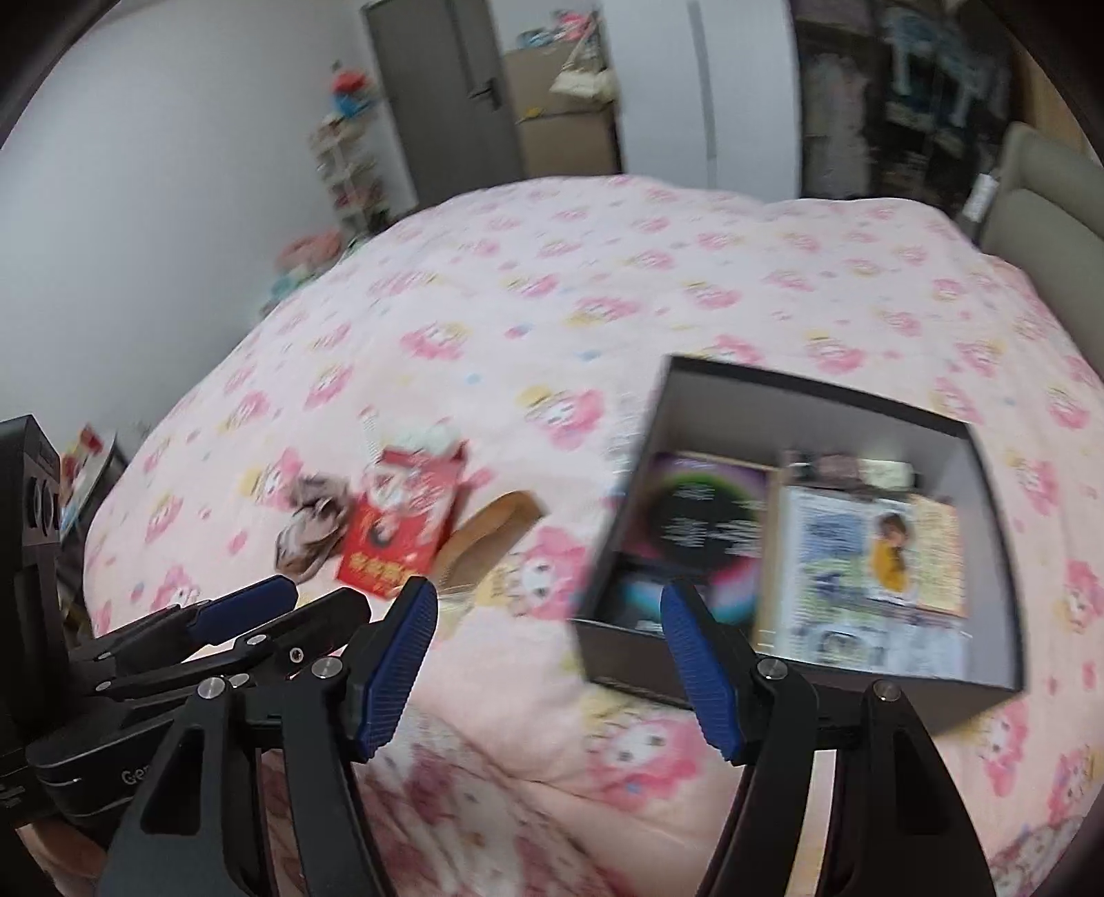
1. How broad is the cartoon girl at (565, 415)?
7.7cm.
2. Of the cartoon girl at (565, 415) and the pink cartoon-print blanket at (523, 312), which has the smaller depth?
The cartoon girl.
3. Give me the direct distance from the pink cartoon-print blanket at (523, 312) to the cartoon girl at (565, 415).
23.4cm.
